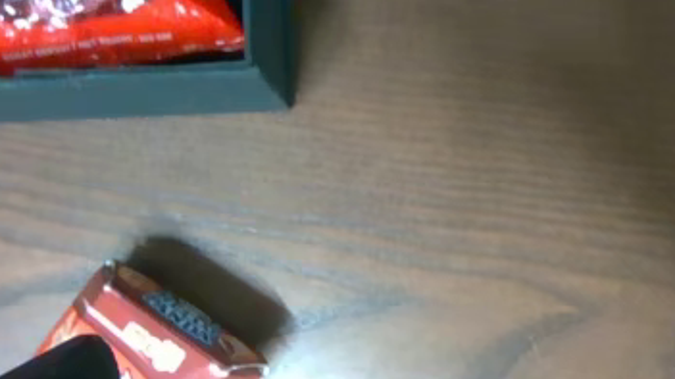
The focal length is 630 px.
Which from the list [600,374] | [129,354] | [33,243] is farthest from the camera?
[33,243]

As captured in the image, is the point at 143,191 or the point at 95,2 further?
the point at 143,191

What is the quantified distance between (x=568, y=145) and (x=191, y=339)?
18.0 centimetres

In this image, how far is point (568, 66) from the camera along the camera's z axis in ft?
0.91

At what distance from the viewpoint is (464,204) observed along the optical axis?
279 mm

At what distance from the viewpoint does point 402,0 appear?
28.6 centimetres

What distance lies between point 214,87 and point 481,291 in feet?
0.47

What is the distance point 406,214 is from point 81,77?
141 mm

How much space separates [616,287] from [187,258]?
19.2cm

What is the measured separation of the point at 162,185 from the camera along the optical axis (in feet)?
0.94

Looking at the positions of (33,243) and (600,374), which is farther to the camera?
(33,243)

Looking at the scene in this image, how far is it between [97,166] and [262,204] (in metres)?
0.07

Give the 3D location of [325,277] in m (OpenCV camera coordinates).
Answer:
(-0.004, 0.039, 0.281)

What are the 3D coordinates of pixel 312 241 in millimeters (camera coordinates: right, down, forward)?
(-10, 23, 282)

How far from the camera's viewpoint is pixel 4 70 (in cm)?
25.3

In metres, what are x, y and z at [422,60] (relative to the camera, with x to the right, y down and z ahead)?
(0.040, -0.060, 0.283)

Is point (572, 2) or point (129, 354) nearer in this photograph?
point (129, 354)

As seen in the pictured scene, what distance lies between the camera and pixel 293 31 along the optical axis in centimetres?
28.8

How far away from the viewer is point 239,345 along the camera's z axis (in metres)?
0.26

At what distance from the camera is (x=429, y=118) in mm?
282

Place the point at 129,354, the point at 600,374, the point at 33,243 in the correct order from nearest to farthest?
the point at 129,354, the point at 600,374, the point at 33,243

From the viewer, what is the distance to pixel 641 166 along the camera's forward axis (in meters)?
0.27

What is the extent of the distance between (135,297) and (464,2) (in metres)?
0.19
